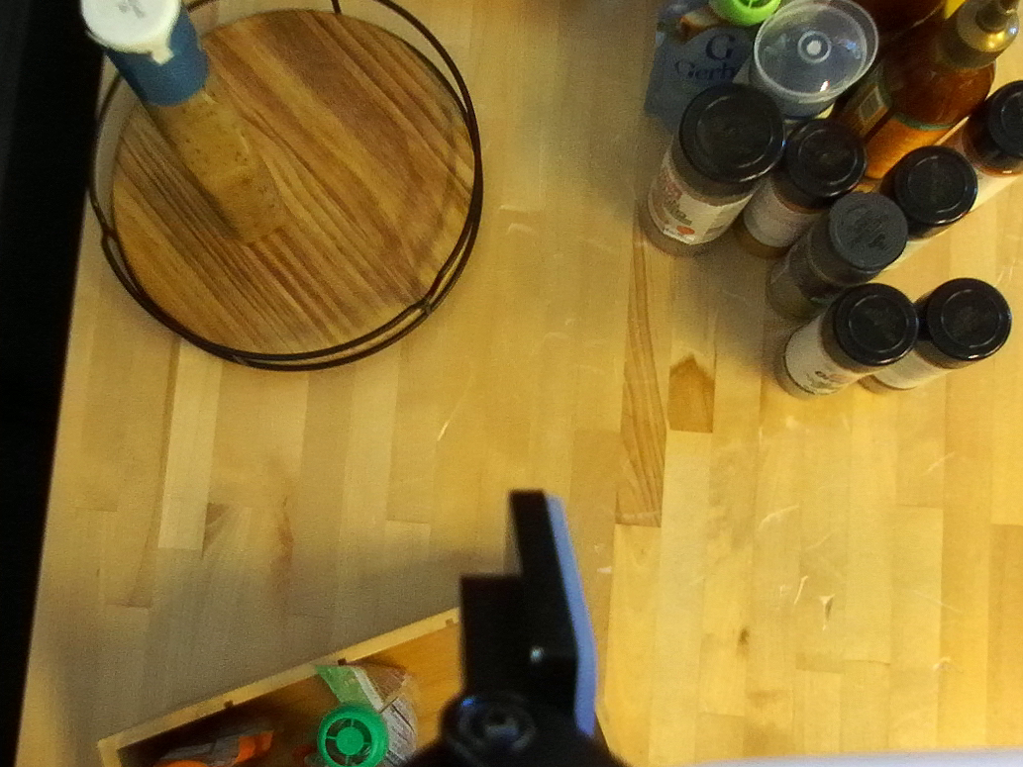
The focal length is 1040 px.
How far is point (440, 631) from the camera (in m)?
0.621
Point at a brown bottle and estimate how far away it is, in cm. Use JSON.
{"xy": [924, 88], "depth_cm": 54.8}
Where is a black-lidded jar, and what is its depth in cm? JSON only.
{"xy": [852, 243], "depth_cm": 54.0}
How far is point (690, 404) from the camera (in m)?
0.647
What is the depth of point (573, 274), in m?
0.660
